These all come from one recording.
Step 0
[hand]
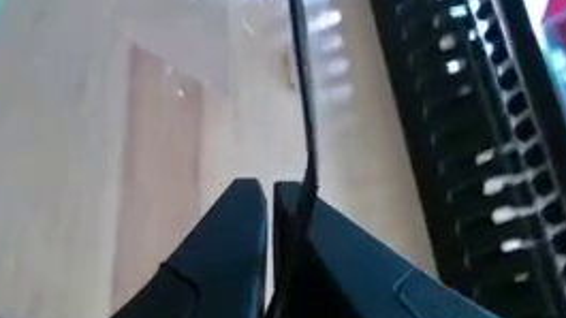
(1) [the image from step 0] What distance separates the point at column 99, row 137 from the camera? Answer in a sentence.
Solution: I'd say 6.9 inches.
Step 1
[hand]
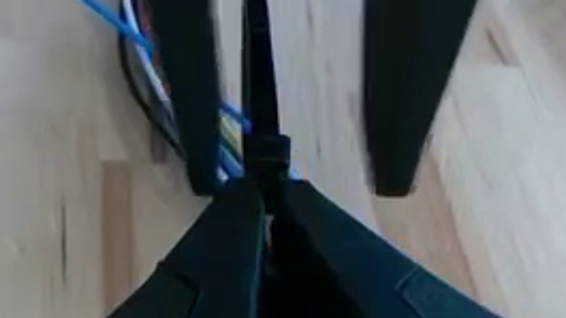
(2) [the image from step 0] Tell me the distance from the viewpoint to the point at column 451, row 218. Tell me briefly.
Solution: About 12.4 inches from the camera.
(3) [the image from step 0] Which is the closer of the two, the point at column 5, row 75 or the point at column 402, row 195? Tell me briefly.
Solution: Going with the point at column 5, row 75.
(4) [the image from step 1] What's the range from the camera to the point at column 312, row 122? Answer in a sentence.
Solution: Its depth is about 9.4 inches.
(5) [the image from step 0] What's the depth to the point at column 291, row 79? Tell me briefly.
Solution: 10.5 inches from the camera.
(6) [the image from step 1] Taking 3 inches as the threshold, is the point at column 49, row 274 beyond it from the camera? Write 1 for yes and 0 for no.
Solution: 1
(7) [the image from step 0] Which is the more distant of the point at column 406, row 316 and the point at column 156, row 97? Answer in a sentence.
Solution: It's the point at column 156, row 97.
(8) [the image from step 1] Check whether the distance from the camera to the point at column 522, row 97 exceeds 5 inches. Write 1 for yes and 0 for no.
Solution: 1
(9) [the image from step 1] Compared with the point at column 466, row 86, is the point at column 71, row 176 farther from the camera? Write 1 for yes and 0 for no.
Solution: 0
